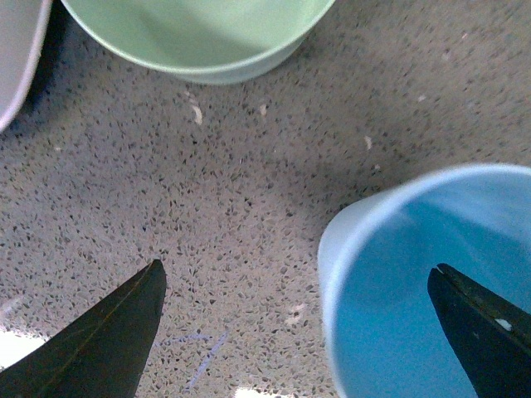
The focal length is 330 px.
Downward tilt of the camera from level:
88°
